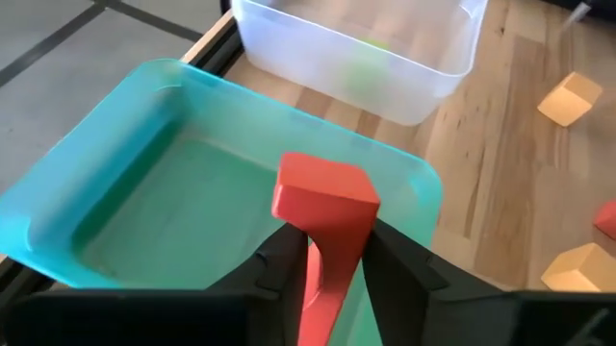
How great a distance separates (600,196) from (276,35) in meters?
0.289

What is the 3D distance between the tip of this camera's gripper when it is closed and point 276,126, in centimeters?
10.4

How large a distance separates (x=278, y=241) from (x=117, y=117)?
14.8 cm

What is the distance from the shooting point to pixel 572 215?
23.8cm

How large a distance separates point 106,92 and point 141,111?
4.716 feet

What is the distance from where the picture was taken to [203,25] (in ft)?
5.339

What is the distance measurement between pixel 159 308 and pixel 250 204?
183mm

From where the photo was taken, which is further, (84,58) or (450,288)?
(84,58)

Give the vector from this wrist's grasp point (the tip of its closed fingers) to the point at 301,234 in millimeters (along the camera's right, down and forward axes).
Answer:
(-12, -3, -23)

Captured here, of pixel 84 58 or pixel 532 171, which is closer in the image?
pixel 532 171

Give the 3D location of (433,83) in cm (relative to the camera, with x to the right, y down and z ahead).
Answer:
(8.5, -6.4, 21.3)

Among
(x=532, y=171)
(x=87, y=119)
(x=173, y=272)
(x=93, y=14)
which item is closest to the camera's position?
(x=87, y=119)

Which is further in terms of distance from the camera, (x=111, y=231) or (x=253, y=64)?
(x=253, y=64)

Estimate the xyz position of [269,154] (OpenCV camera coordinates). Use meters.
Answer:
(-0.029, -0.016, 0.226)

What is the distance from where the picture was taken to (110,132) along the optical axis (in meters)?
0.175

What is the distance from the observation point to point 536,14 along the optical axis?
36.9cm

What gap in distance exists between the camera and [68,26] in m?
1.528

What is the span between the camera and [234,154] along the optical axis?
0.766ft

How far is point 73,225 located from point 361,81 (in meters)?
0.212

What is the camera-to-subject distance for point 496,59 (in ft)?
1.054

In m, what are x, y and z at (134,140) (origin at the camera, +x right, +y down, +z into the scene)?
(-0.112, -0.022, 0.197)

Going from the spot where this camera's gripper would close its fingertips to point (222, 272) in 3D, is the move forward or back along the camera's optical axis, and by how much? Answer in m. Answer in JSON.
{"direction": "forward", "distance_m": 0.084}

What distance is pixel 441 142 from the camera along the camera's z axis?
0.260m

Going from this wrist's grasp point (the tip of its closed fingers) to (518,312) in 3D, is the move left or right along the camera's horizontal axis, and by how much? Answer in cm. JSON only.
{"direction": "right", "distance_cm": 1.6}

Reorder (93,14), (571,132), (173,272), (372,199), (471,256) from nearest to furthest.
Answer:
1. (372,199)
2. (173,272)
3. (471,256)
4. (571,132)
5. (93,14)

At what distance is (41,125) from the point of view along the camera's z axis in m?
1.234

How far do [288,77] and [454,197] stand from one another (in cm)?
16.9
